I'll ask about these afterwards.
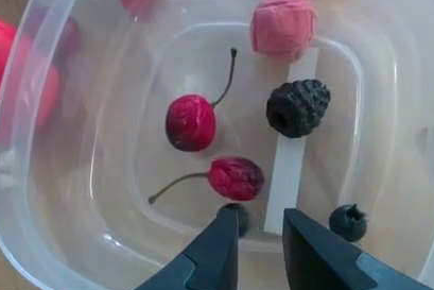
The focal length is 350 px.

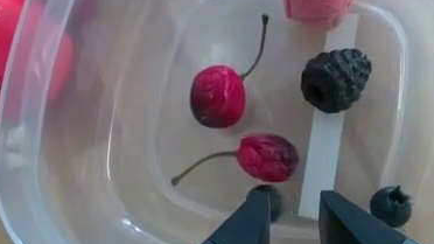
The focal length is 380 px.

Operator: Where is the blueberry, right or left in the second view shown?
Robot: Right.
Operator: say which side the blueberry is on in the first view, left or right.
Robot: Right.
